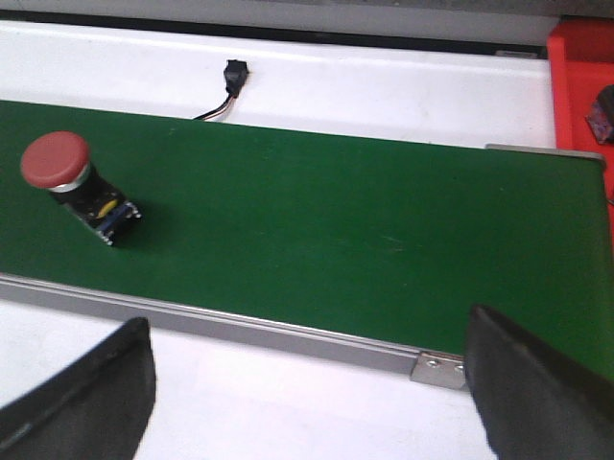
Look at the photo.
<question>Do I correct left or right to get aligned with the red button? Answer in a sentence.</question>
<answer>That's left.</answer>
<question>In gripper-forward terms, how far away is the red tray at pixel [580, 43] from the tips? Answer in a sentence.</question>
<answer>It's 14.5 inches.</answer>
<question>Please report the distance between the fingertips and the small black connector at pixel [235, 72]. Answer in a sentence.</question>
<answer>The small black connector at pixel [235, 72] is 15.9 inches away.</answer>
<question>Looking at the image, how far left or right of the fingertips is the red tray? Tell me briefly.</question>
<answer>Best guess: 9.7 inches to the right.</answer>
<question>How far ahead, along the approach direction, is the red button from the gripper fingers? Tell me briefly.</question>
<answer>Approx. 5.8 inches.</answer>
